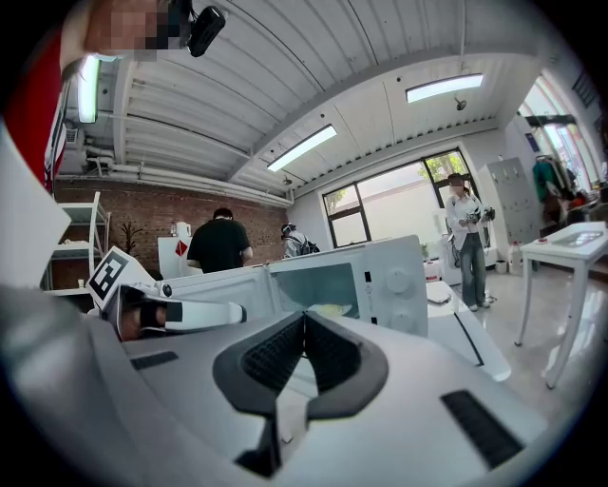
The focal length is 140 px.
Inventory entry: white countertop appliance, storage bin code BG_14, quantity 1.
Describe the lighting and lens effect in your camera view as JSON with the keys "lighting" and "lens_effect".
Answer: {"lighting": "bright, from ceiling lights and windows", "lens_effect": "wide fisheye distortion with dark corners"}
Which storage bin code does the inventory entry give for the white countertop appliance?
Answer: The storage bin code given is BG_14.
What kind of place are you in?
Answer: I'm in a large indoor room with a brick wall, white corrugated ceiling, wide windows and a shiny floor.
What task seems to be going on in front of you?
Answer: Something seems to be being done at an open white microwave-like appliance, with gripper jaws pointed towards it, though the exact task isn't clear.
Is it the spot at pixel 315,188 or the spot at pixel 253,278 that's farther from the camera? Format: JSON
Answer: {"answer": "spot at pixel 315,188"}
